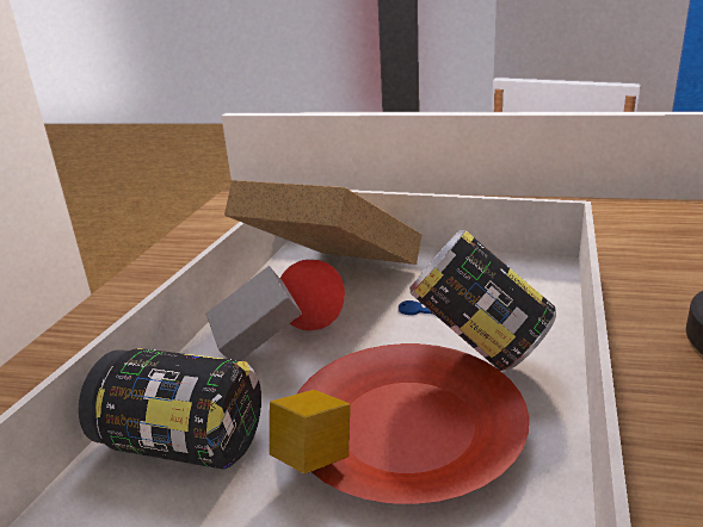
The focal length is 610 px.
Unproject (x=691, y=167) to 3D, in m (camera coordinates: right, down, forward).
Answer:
(0.541, -0.153, 0.943)

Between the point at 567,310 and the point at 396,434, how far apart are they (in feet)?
0.860

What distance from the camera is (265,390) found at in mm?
550

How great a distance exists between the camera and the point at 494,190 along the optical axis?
1.034 meters

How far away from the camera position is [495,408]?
488 millimetres

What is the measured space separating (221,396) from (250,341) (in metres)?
0.118

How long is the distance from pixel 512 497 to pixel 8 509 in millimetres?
346

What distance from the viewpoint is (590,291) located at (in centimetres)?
55.8

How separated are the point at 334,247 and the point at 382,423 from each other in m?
0.277

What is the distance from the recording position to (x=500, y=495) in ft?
1.386

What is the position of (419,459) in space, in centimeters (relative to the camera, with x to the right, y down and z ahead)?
(5.1, 14.6, 45.4)

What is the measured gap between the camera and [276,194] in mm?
611

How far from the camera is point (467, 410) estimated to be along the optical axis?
0.499m

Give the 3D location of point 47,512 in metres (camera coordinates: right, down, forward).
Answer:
(-0.213, 0.174, 0.442)

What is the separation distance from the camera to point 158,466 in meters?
0.474

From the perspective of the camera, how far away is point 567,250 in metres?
0.748
